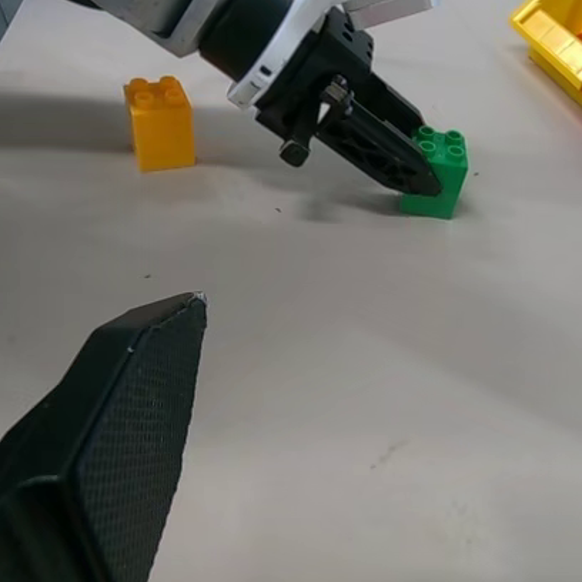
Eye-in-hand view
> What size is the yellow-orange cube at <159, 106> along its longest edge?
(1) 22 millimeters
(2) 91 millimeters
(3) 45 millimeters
(3)
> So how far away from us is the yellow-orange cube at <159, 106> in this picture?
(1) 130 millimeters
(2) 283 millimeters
(2)
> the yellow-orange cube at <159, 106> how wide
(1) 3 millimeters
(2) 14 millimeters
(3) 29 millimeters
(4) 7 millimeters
(3)
